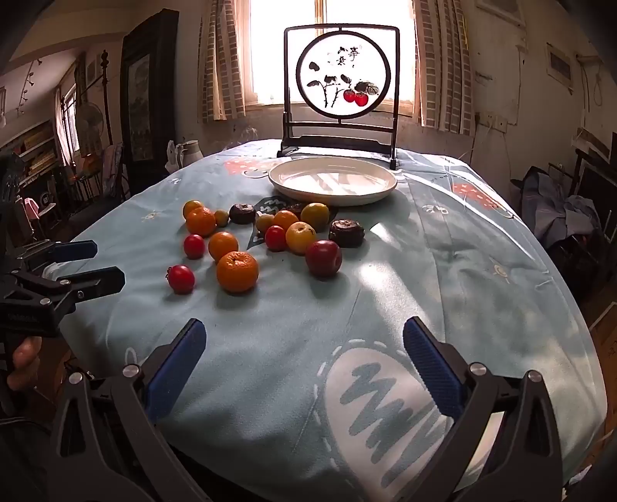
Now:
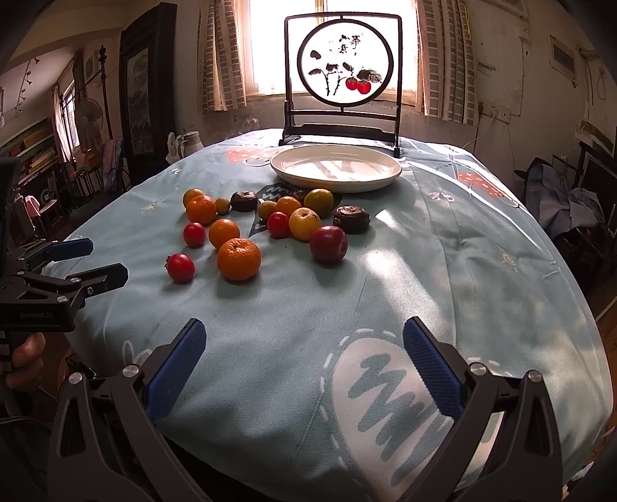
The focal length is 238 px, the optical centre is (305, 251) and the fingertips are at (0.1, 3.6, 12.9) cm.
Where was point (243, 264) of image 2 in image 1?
[241, 276]
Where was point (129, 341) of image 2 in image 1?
[132, 348]
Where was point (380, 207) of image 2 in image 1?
[374, 221]
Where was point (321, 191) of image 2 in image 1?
[317, 205]
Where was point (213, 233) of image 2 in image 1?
[213, 246]
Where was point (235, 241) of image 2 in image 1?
[234, 254]
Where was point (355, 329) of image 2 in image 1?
[347, 339]
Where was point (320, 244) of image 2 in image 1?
[316, 258]
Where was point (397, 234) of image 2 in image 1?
[390, 247]
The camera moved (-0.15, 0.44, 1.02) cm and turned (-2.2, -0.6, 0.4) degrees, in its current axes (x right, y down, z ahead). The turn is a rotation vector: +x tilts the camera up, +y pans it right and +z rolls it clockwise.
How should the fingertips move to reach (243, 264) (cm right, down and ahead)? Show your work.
Same point in image 1: (241, 276)
Lens distortion: small
With the camera's turn undone = (241, 276) rotated by (2.2, 0.6, -0.4) degrees = (244, 267)
Parallax in y = 267 - 264 = 3 px, too small to triangulate
Depth by eye: about 21.9 cm
Right of the camera: about -5.9 cm
Down from the camera: about 1.2 cm
Offset = (right, down, depth) - fingertips = (-5.9, 1.2, 21.9) - (0.1, 3.6, 12.9) = (-6.0, -2.4, 9.0) cm
Would the fingertips close on that exact spot? no
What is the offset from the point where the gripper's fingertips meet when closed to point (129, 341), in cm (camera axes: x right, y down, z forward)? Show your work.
Same point in image 1: (132, 348)
Lens distortion: too large to triangulate
Depth by eye: about 15.2 cm
Right of the camera: about -15.2 cm
Down from the camera: about 7.7 cm
Offset = (right, down, depth) - fingertips = (-15.2, 7.7, 15.2) - (0.1, 3.6, 12.9) = (-15.3, 4.1, 2.3) cm
Would the fingertips close on that exact spot? no
